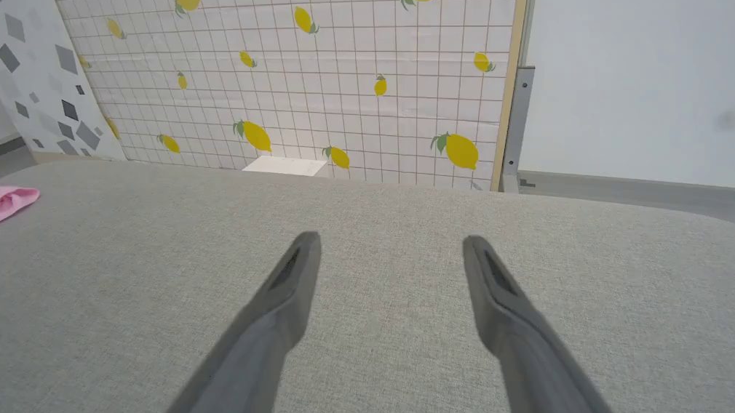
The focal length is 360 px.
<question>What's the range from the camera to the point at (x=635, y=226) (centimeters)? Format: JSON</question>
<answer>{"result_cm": 33.9}</answer>
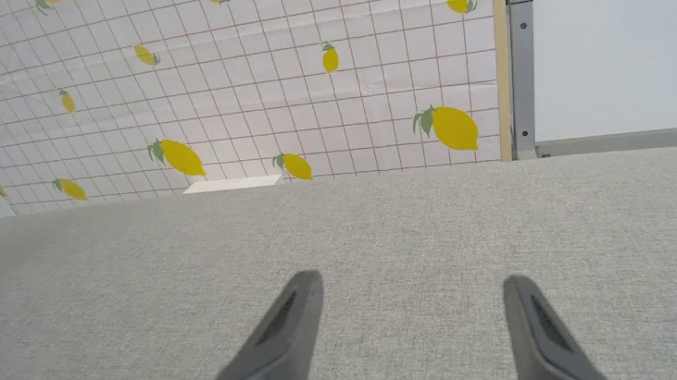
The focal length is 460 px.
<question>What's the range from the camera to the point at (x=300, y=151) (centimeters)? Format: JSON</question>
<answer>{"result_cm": 88.2}</answer>
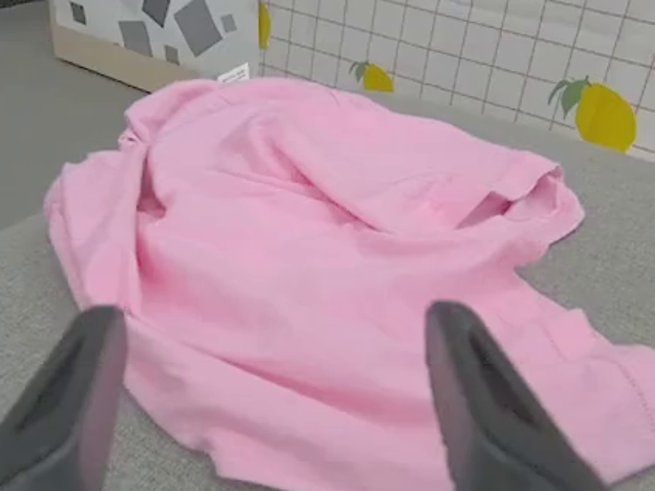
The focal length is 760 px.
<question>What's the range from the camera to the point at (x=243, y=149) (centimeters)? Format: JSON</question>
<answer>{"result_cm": 37.7}</answer>
